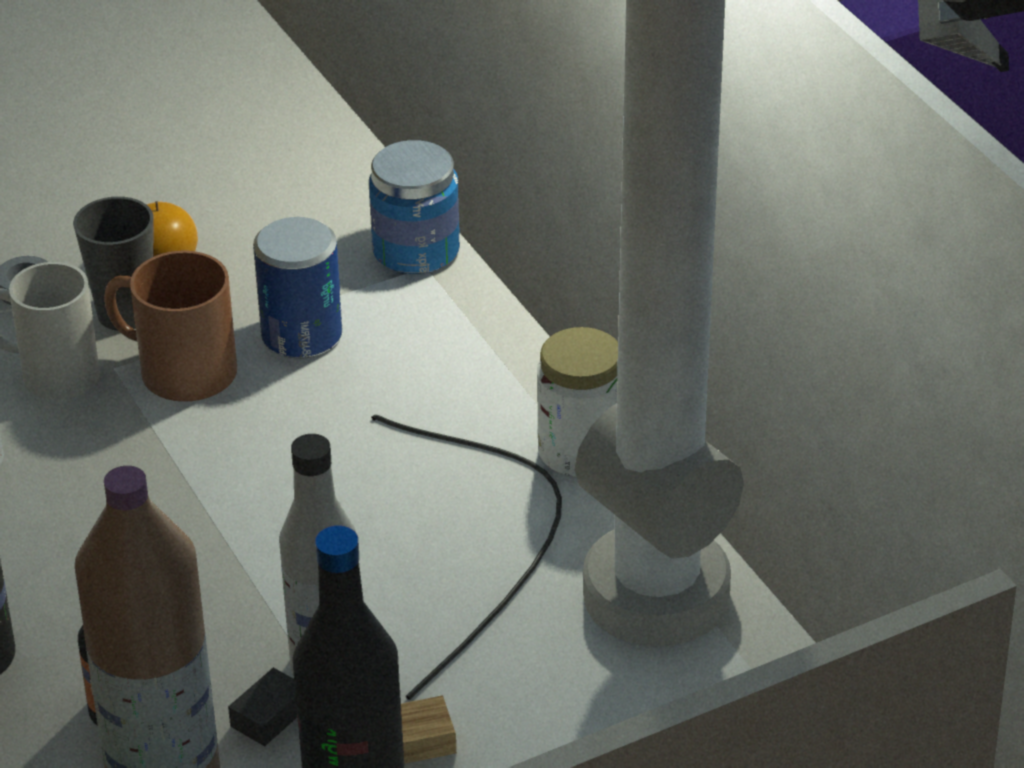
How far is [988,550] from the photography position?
2.633m

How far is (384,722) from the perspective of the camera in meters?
2.179

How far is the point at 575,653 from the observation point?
243.5 centimetres

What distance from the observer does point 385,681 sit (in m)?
2.155

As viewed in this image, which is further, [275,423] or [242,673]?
[275,423]

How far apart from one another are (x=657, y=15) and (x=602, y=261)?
111.2 cm

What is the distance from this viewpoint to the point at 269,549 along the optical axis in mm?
2534

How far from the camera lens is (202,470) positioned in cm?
261.2

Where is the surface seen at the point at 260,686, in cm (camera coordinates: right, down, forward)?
(-19.8, 23.8, 238.0)

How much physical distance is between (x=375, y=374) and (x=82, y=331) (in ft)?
0.862

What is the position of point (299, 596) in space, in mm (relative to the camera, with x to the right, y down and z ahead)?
(-165, 165, 2347)

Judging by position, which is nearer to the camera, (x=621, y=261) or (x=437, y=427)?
(x=621, y=261)

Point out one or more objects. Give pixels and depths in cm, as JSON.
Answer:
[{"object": "jar", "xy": [573, 391], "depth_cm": 253.4}, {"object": "mug", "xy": [180, 324], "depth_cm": 262.7}]

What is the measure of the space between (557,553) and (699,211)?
433mm

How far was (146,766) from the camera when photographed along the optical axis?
7.423 ft

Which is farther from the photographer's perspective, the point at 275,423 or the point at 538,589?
the point at 275,423

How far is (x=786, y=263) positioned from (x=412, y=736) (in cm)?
69.2

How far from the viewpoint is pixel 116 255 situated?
2.695 m
